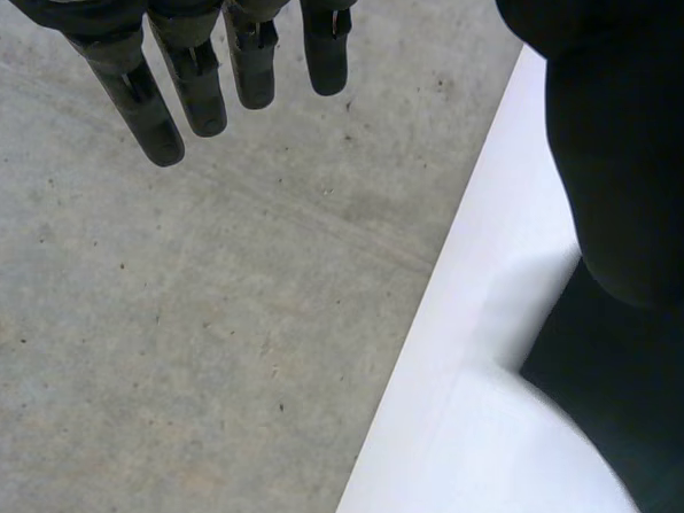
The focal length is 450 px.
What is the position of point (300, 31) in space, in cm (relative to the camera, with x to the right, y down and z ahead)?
(-4.9, -26.3, 52.9)

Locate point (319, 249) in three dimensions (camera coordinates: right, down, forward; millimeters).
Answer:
(-25, -8, 510)

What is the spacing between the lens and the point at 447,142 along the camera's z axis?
0.542 m

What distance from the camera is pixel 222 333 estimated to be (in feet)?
1.602

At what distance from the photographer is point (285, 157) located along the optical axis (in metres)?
0.514

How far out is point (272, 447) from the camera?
484 mm

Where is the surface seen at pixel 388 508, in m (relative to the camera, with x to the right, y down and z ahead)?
(0.037, 0.203, 0.356)

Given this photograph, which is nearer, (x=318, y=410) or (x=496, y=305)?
(x=496, y=305)

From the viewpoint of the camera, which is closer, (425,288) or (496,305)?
(496,305)

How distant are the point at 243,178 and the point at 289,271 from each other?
0.116 metres

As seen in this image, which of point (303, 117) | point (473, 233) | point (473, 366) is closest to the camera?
point (473, 366)

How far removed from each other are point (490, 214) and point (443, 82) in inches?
8.64

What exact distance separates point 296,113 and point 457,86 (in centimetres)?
19.9

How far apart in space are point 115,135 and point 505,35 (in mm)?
481

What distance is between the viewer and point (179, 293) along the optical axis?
48.6 centimetres

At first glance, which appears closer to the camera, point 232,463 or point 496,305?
point 496,305

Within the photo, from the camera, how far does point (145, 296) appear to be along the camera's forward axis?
48.1cm

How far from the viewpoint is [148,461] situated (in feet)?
1.531

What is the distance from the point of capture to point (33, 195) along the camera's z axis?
1.556 feet

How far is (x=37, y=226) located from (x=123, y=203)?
0.296 feet

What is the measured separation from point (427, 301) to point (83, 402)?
1.244 feet

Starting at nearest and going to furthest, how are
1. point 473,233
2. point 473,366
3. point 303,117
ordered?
point 473,366
point 473,233
point 303,117

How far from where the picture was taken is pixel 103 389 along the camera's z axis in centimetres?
46.7
